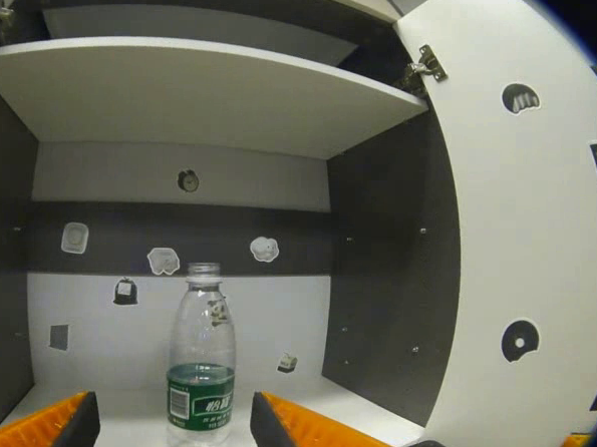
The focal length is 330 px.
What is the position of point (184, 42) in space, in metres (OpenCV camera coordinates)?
(-0.083, -0.191, 0.238)

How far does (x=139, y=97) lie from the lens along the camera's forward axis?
306mm

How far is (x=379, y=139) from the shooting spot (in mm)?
461

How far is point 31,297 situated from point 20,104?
0.988 feet

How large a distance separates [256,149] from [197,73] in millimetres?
238

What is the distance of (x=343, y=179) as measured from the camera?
1.783ft

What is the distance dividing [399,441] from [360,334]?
0.672 ft

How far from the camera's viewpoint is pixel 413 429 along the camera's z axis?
305mm

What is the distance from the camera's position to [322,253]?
549 millimetres

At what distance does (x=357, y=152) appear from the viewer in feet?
1.675

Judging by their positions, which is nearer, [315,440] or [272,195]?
[315,440]

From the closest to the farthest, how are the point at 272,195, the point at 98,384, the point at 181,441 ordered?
the point at 181,441 < the point at 98,384 < the point at 272,195

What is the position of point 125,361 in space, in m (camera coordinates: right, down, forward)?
(-0.232, 0.225, 0.366)

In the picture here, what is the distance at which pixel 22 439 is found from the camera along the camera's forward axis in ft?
0.183

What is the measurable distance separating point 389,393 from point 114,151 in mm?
556

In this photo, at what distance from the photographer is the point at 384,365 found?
400 millimetres

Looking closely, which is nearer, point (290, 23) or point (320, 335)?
point (290, 23)

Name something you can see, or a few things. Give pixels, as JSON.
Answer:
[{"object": "clear plastic bottle", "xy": [200, 363]}]
